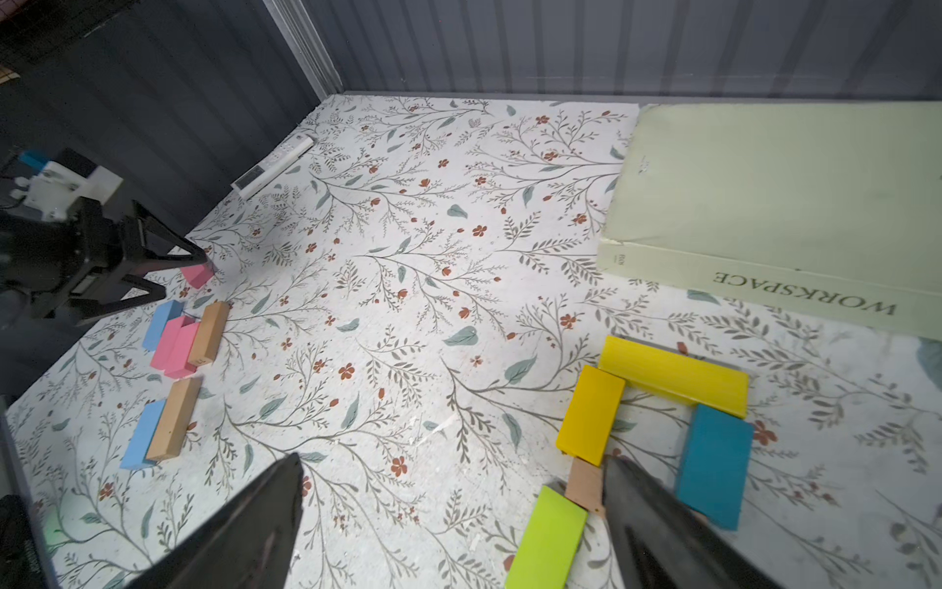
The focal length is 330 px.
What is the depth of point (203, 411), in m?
0.35
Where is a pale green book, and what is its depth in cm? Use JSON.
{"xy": [764, 203], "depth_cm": 25.3}
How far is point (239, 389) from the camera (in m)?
0.36
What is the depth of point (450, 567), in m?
0.22
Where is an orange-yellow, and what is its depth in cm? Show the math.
Pixel: (592, 413)
Edges: (576, 457), (607, 372)
Apparent size = sqrt((607 - 576)^2 + (457 - 372)^2) = 90 px
True size: about 6.1 cm
Depth = focal length * true size / apparent size = 330 * 6.1 / 90 = 22.4 cm
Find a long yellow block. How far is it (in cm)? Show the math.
Pixel: (672, 375)
Edges: (670, 396), (682, 355)
Apparent size = sqrt((682 - 670)^2 + (396 - 355)^2) = 43 px
True size: about 3.0 cm
Depth = focal length * true size / apparent size = 330 * 3.0 / 43 = 23.0 cm
